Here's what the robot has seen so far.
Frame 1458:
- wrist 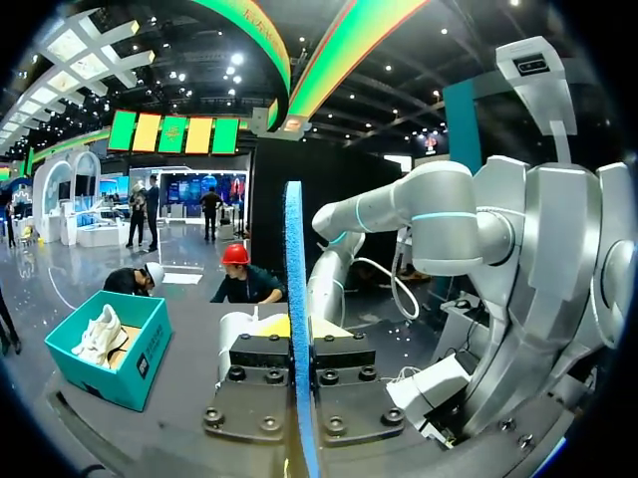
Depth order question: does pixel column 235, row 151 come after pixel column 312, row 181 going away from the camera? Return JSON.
{"estimate": true}
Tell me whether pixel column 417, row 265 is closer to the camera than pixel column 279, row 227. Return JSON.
{"estimate": true}
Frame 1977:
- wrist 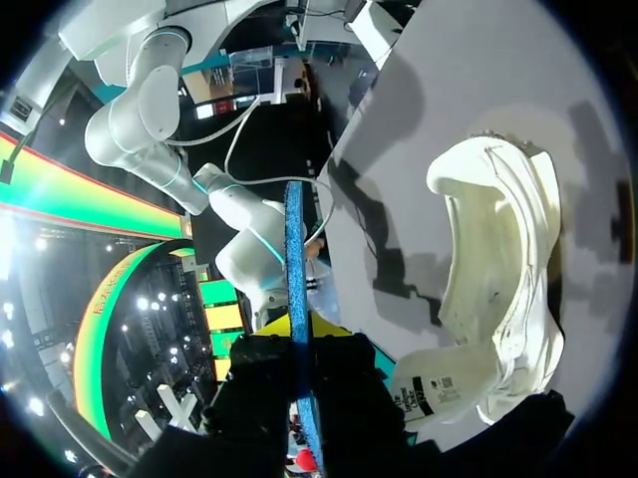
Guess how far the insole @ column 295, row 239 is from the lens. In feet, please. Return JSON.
{"estimate_ft": 0.3}
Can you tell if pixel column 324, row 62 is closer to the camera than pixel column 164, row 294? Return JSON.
{"estimate": true}
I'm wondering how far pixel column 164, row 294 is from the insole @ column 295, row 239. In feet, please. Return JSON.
{"estimate_ft": 22.4}
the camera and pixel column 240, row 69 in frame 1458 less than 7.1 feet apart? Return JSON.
{"estimate": false}
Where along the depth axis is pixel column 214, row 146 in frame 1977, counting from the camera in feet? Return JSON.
{"estimate_ft": 7.2}
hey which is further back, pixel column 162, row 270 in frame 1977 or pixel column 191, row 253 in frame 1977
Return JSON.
{"estimate": "pixel column 191, row 253 in frame 1977"}
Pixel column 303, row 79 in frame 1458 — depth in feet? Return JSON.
{"estimate_ft": 13.9}
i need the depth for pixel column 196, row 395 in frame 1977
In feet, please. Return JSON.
{"estimate_ft": 15.6}
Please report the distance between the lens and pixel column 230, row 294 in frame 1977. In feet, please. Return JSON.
{"estimate_ft": 21.0}
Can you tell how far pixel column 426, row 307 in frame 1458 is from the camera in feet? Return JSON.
{"estimate_ft": 7.8}
